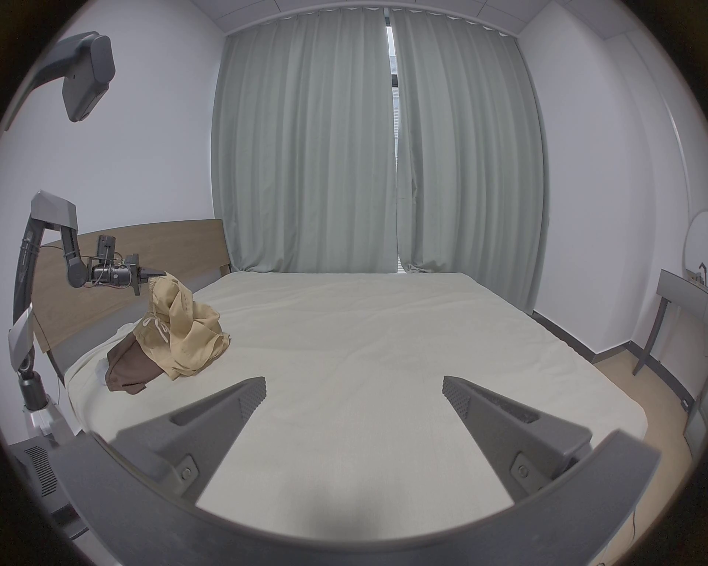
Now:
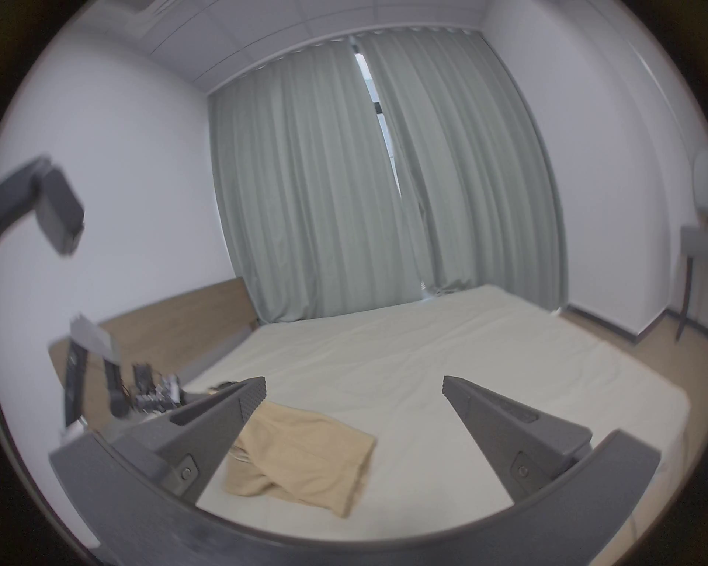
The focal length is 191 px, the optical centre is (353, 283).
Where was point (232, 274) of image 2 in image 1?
[212, 215]
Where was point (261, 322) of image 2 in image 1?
[232, 268]
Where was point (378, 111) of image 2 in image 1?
[394, 84]
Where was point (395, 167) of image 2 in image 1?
[397, 140]
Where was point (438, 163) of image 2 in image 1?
[440, 146]
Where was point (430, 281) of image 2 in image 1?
[407, 257]
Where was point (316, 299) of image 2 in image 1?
[291, 254]
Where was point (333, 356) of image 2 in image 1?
[298, 304]
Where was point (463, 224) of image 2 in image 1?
[450, 210]
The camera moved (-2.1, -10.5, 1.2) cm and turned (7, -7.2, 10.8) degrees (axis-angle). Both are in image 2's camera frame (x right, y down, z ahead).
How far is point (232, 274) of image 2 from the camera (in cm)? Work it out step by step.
Match in image 1: (212, 215)
Lens distortion: too large to triangulate
Estimated depth ≈ 154.0 cm
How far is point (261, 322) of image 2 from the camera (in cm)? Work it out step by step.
Match in image 1: (232, 268)
Lens distortion: too large to triangulate
Estimated depth ≈ 160.3 cm
